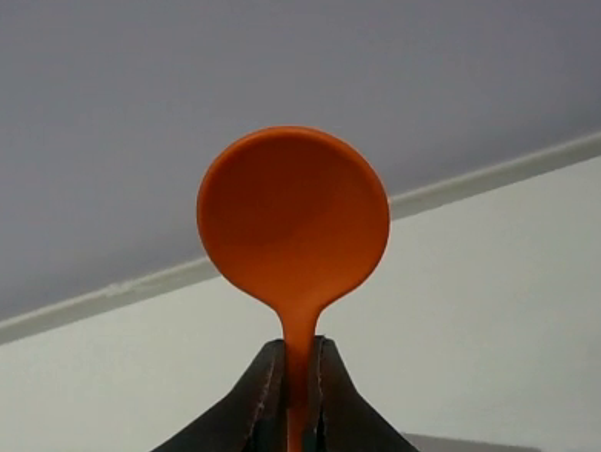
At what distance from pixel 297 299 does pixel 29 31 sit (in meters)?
0.374

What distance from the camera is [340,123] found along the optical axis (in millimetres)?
520

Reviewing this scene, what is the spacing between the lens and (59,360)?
535 mm

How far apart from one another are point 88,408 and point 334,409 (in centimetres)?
44.9

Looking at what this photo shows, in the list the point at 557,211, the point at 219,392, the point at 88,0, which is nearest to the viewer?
the point at 88,0

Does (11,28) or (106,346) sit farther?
(106,346)

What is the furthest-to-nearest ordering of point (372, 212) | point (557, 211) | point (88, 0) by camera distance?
point (557, 211) → point (88, 0) → point (372, 212)

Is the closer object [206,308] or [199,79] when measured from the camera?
[199,79]

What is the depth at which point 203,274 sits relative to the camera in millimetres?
572

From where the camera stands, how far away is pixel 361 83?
0.497 m

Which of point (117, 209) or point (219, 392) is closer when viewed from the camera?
point (219, 392)

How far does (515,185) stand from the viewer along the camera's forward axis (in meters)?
0.546

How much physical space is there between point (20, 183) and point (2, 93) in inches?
3.33

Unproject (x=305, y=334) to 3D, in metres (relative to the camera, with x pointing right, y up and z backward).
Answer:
(0.001, -0.024, -0.135)

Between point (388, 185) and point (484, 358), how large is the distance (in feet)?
0.665

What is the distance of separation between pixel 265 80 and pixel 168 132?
3.51 inches

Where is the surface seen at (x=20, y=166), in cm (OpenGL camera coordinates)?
(-22.4, 4.7, -50.0)

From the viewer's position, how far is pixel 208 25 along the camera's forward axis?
17.48 inches

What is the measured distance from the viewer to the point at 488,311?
0.461 metres

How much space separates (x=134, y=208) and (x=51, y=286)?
131 mm

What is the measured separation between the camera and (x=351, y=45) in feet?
1.550

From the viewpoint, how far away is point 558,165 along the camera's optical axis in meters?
0.554

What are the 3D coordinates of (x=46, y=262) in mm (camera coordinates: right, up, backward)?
(-237, -35, -574)
